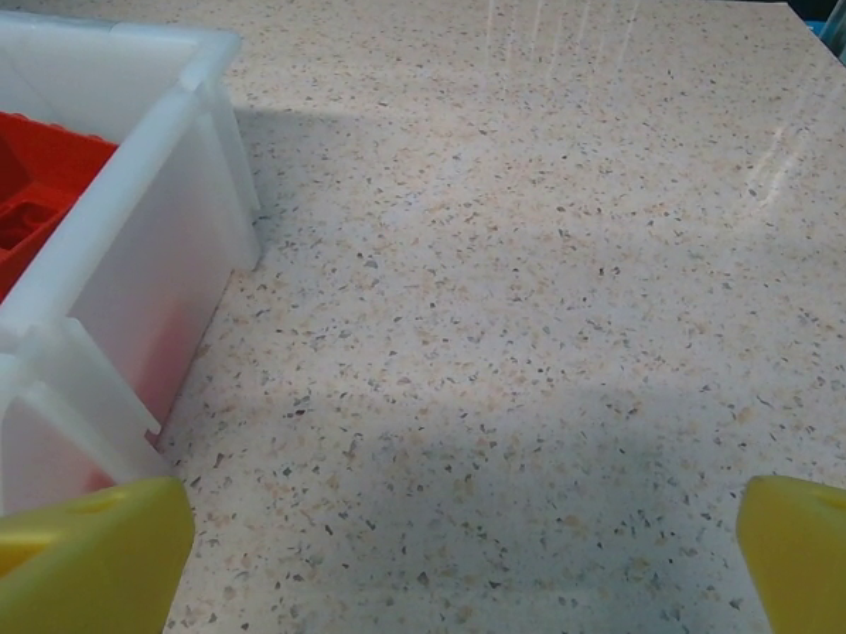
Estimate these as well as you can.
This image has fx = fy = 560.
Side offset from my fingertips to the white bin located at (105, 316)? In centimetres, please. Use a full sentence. The left-right offset of the white bin located at (105, 316) with respect to the end effector is 8.5 cm to the left.
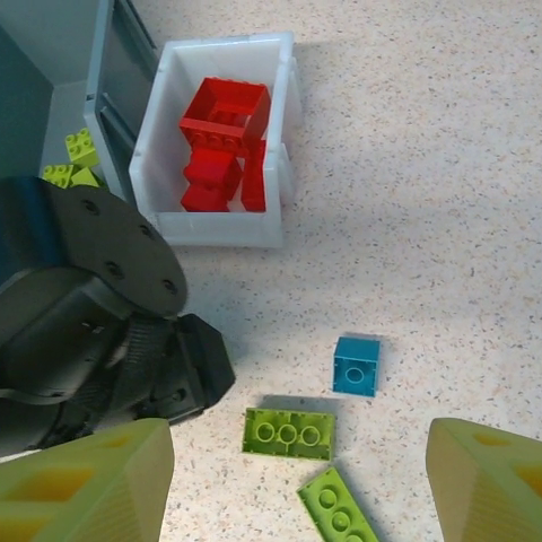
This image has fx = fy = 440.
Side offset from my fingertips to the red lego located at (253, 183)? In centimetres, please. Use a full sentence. The left-right offset of the red lego located at (253, 183) with respect to the end effector is 3.6 cm to the left.
